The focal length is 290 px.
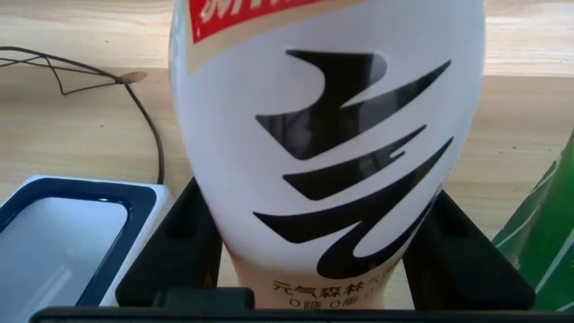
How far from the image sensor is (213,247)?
0.282 ft

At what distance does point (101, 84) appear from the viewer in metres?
0.404

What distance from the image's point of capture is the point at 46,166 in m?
0.271

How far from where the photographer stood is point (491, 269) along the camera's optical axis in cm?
7.0

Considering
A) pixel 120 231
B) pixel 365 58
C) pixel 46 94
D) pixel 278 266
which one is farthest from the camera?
pixel 46 94

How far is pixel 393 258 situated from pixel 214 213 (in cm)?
5.1

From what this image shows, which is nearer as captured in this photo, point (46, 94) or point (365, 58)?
point (365, 58)

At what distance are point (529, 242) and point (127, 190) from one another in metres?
0.178

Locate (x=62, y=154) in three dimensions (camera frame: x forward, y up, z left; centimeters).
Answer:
(28.1, 0.7, 21.8)

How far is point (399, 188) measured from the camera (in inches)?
2.52

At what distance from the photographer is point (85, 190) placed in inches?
6.12

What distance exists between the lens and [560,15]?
26.7 cm

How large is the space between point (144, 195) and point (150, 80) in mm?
297

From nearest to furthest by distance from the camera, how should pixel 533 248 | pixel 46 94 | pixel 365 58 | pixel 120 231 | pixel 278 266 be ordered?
pixel 365 58 → pixel 278 266 → pixel 533 248 → pixel 120 231 → pixel 46 94

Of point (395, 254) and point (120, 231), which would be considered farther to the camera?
point (120, 231)

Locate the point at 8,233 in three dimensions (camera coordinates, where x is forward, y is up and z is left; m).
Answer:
(0.145, -0.036, 0.139)

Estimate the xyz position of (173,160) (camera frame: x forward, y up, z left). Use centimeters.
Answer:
(26.0, 0.1, 10.1)

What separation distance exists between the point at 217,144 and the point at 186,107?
0.036 ft

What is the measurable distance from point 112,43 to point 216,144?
18.34 inches

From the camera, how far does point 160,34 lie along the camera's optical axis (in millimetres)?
397

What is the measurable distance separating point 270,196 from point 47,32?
557 millimetres

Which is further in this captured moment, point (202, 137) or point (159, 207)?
point (159, 207)

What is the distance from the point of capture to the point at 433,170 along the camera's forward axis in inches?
2.58
